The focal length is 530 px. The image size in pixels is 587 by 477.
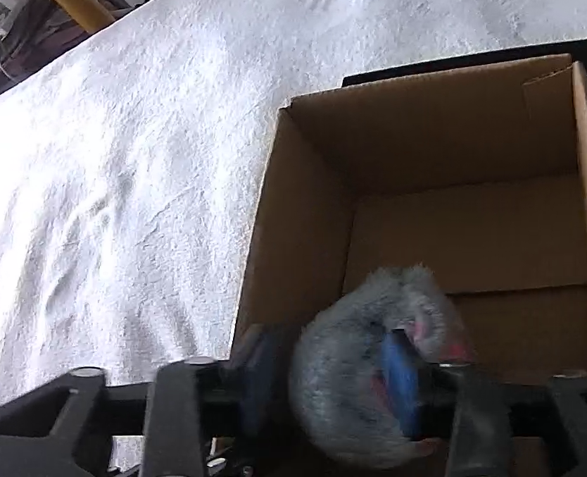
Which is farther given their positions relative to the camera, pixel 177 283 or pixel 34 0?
pixel 34 0

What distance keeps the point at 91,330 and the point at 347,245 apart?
0.24 metres

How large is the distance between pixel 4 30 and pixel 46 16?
5.49 inches

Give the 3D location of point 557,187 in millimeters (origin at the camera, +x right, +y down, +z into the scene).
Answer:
(137, -26, 248)

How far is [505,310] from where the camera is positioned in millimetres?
240

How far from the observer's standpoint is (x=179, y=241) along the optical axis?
396 mm

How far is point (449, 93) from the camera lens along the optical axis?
21.2cm

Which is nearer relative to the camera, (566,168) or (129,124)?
(566,168)

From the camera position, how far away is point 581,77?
0.581 feet

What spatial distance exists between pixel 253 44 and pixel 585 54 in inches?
12.35

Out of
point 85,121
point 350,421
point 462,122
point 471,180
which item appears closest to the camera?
point 350,421

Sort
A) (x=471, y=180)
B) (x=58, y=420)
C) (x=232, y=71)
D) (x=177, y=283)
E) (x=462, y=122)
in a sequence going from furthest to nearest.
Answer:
(x=232, y=71) > (x=177, y=283) > (x=471, y=180) > (x=462, y=122) > (x=58, y=420)

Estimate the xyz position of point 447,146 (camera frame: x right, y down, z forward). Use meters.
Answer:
(0.075, -0.045, 0.247)

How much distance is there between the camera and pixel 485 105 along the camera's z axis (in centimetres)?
21.4

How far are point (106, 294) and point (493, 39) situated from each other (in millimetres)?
362

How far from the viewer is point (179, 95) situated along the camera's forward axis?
1.669 ft

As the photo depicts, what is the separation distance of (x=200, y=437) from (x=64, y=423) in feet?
0.08

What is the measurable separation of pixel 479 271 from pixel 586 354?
0.07m

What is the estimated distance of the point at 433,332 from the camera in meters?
0.19

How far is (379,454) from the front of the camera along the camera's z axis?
17.5cm

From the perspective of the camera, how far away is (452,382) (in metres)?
0.10

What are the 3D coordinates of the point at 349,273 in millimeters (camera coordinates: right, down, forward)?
(31, 19, 287)

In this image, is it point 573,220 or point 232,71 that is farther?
point 232,71
